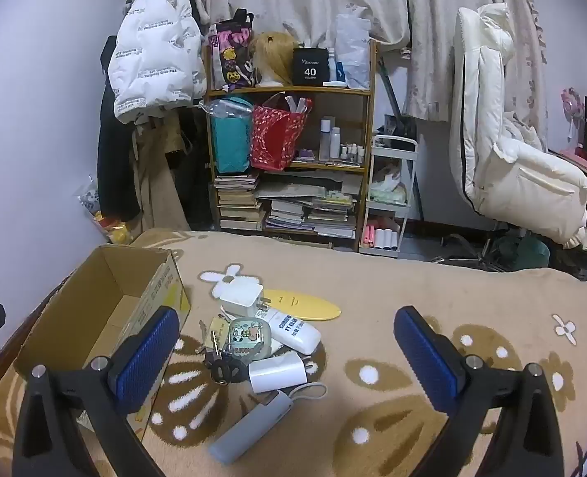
From the lens, point (199, 181) is about 118 centimeters away.
Along the viewing axis, point (182, 256) lies beyond point (366, 427) by 27 centimeters.
From point (366, 427) to point (377, 325) it is 16 centimeters.
